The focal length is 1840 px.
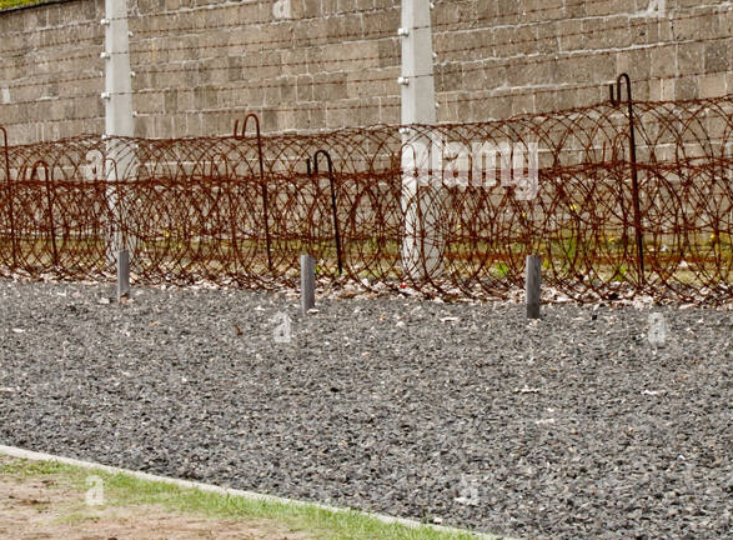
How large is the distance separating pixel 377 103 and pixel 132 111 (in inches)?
148

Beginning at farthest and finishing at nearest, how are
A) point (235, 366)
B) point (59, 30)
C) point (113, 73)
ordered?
point (59, 30), point (113, 73), point (235, 366)

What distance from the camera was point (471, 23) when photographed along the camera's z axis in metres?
19.5

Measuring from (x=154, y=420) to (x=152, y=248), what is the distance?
10.3 meters

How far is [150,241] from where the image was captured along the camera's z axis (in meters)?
21.5

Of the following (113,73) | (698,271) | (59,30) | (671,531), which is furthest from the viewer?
(59,30)

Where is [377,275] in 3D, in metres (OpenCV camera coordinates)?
(0.11, 0.06, 18.42)

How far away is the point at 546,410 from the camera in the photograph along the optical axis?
1060cm

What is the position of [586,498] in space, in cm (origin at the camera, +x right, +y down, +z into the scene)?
(98, 102, 817)

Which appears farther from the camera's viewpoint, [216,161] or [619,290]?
[216,161]

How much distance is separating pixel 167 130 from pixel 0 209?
237 cm

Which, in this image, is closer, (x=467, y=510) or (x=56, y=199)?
(x=467, y=510)

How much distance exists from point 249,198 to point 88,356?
5912 millimetres

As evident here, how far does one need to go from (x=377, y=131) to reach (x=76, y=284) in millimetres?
4183

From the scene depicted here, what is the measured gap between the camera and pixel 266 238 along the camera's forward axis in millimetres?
19495

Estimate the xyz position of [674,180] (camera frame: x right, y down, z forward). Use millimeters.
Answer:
(2874, -831, 16974)

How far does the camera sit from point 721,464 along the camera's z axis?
8.77 m

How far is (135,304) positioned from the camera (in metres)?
18.4

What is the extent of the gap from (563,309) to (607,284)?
0.85m

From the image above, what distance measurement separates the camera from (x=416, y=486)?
866 centimetres

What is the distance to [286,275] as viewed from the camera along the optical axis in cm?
1951

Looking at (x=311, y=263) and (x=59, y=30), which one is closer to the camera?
(x=311, y=263)

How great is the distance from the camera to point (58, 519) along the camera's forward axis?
27.0 ft
